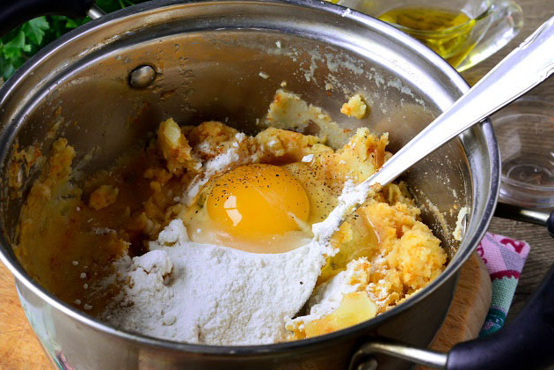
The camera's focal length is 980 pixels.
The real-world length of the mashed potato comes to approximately 6 inches.
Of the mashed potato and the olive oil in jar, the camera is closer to the mashed potato.
